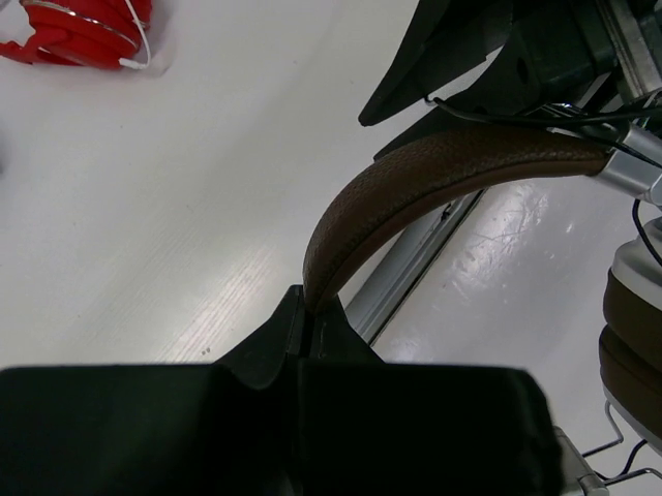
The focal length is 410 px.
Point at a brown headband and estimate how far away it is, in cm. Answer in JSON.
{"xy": [447, 165], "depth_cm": 10.0}
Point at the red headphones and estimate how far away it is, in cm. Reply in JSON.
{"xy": [95, 33], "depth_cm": 34.4}
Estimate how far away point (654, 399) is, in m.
0.163
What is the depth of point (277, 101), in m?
0.416
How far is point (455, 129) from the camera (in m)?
0.105
